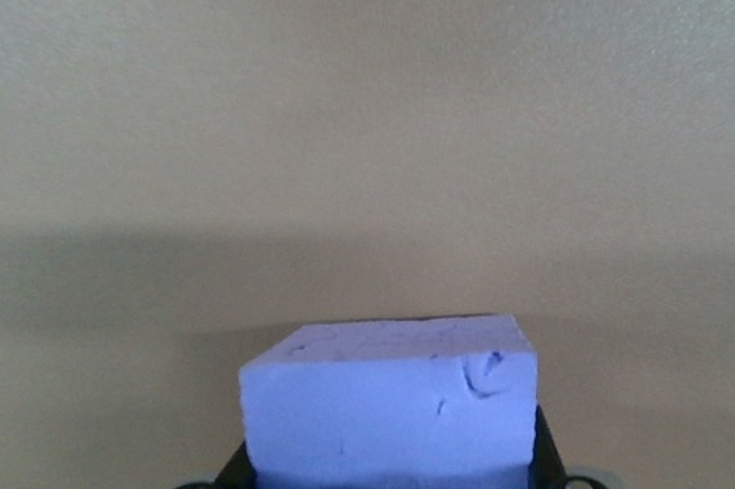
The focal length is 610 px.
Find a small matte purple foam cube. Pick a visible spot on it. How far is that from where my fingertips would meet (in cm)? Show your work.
Where the fingertips would meet: at (404, 428), depth ≈ 16.4 cm
Small matte purple foam cube: at (389, 428), depth ≈ 12.1 cm
Forward = object depth − fingertip depth = 12.1 − 16.4 = -4.3 cm
Right of the fingertips ≈ 0.0 cm
Down from the fingertips ≈ -1.6 cm
Distance = √(forward² + right² + down²) = √((-4.3)² + 0.0² + (-1.6)²) = 4.6 cm
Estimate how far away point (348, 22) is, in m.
0.175
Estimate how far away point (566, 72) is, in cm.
17.5
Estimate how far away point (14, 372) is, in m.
0.192
